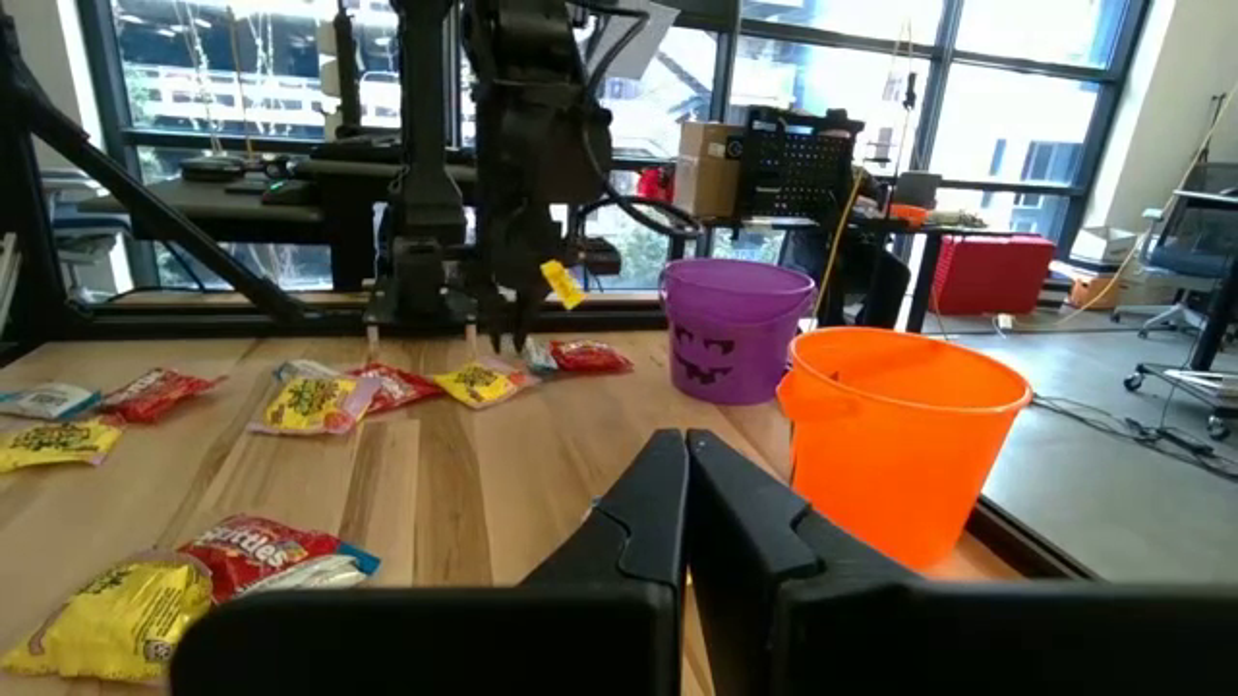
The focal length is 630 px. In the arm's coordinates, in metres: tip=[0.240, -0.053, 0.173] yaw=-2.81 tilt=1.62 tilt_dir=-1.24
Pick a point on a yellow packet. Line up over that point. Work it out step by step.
Yellow packet: pixel (109, 637)
Where the gripper would land: below the image
Error right in the image ≈ -0.224 m
Error up in the image ≈ 0.121 m
Image right, in the arm's axes = (cos(yaw), sin(yaw)) = (cos(-2.81), sin(-2.81)) = (-0.946, -0.326)
Image up, in the arm's axes = (-sin(yaw), cos(yaw)) = (0.326, -0.946)
Move = error right × image right + error up × image up = -0.224 × (-0.946, -0.326) + 0.121 × (0.326, -0.946) = (0.251, -0.041) m
Target = tip + move = (0.240, -0.053) + (0.251, -0.041) = (0.491, -0.094) m
Distance to move = √(0.251² + (-0.041)²) = 0.254 m
Lined up before moving (within 0.02 m)? 0.254 ≥ 0.02, so no
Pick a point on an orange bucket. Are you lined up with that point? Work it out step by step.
Orange bucket: pixel (848, 393)
Where the gripper would land: below the image
Error right in the image ≈ 0.116 m
Error up in the image ≈ 0.227 m
Image right, in the arm's axes = (cos(yaw), sin(yaw)) = (cos(-2.81), sin(-2.81)) = (-0.946, -0.326)
Image up, in the arm's axes = (-sin(yaw), cos(yaw)) = (0.326, -0.946)
Move = error right × image right + error up × image up = 0.116 × (-0.946, -0.326) + 0.227 × (0.326, -0.946) = (-0.036, -0.253) m
Target = tip + move = (0.240, -0.053) + (-0.036, -0.253) = (0.204, -0.306) m
Distance to move = √((-0.036)² + (-0.253)²) = 0.256 m
Lined up (within 0.02 m)? 0.256 ≥ 0.02, so no
